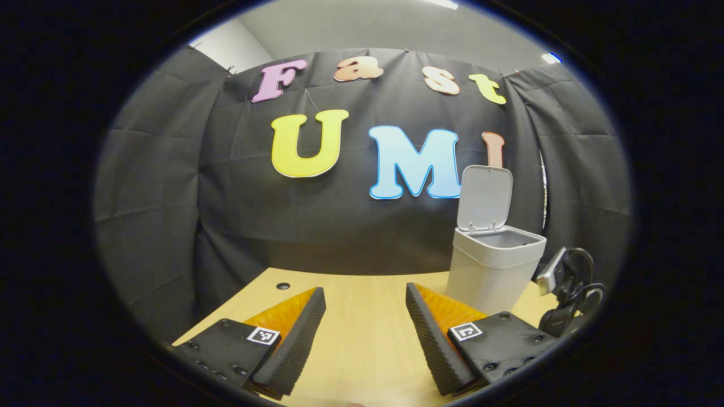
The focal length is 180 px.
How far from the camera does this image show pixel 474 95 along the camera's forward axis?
2.050 ft

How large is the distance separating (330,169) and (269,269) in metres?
0.603

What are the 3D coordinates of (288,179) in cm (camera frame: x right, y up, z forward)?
(-29.3, 14.2, 69.1)

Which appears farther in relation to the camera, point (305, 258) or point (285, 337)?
point (305, 258)

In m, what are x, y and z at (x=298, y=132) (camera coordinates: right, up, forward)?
(-0.259, 0.373, 0.671)

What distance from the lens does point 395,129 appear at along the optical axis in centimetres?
65.6

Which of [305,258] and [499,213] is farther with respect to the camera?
[305,258]

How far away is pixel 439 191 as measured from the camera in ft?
2.255

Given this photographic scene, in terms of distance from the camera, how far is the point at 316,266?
74.1 centimetres

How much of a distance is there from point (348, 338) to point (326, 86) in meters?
1.086

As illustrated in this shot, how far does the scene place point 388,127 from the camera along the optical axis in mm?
656

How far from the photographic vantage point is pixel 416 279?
2.302 ft

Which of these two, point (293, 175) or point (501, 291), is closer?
point (501, 291)

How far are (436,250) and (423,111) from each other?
0.696 metres

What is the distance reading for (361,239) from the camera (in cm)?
71.9

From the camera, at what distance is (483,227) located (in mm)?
485

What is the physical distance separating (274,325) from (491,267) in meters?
0.391

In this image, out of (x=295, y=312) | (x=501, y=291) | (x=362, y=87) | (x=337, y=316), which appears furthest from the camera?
(x=362, y=87)

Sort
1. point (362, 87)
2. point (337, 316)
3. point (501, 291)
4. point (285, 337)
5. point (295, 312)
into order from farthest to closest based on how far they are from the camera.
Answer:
point (362, 87) → point (337, 316) → point (501, 291) → point (295, 312) → point (285, 337)

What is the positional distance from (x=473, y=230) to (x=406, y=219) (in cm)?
28.0

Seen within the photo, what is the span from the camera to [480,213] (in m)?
0.478

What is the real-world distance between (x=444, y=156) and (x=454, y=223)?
32.5 centimetres

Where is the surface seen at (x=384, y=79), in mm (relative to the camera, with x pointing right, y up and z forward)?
(116, 700, 637)
